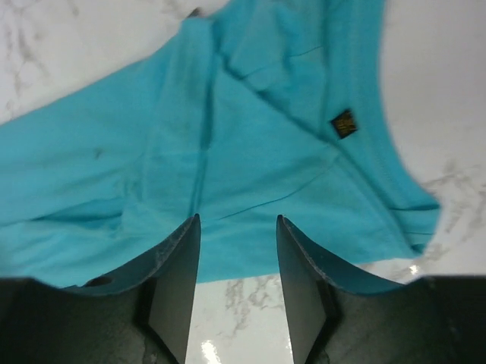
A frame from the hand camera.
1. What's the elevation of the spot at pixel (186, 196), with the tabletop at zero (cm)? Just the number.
1.6
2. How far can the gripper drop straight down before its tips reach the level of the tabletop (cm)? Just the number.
10.0
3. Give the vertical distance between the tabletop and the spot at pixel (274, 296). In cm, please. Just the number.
0.0
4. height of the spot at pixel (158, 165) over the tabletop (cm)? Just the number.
1.7
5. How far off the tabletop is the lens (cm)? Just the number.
23.3
